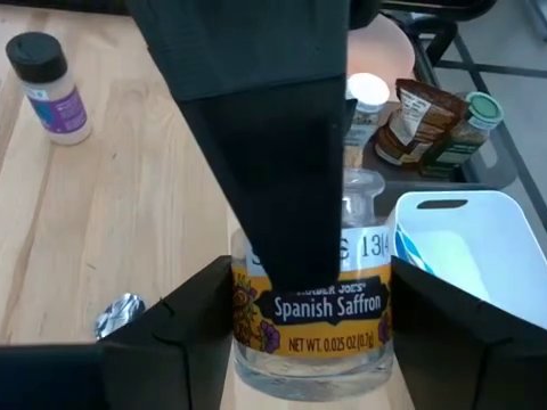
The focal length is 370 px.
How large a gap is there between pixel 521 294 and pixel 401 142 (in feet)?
0.654

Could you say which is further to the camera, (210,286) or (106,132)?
(106,132)

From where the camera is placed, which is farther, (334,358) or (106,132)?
(106,132)

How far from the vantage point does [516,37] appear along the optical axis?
7.761ft

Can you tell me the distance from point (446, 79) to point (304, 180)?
7.456 feet

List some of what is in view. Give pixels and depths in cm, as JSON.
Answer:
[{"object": "saffron jar", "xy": [316, 302], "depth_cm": 8.0}]

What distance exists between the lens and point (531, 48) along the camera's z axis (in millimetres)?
2325

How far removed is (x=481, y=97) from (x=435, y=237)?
16.1 cm

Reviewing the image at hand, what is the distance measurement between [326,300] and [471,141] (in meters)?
0.407

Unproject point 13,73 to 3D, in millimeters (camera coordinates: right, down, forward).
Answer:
(-319, -161, 446)

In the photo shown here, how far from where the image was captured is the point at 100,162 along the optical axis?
0.406 m

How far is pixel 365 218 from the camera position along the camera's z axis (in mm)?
85

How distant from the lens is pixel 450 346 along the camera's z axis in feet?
0.223

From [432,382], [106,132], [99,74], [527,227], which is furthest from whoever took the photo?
[99,74]

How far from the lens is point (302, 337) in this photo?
8.1 centimetres

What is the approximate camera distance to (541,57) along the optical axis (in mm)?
2294

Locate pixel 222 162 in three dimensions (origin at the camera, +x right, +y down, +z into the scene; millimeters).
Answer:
(-9, -7, 64)

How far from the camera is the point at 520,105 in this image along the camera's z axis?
2.020 metres
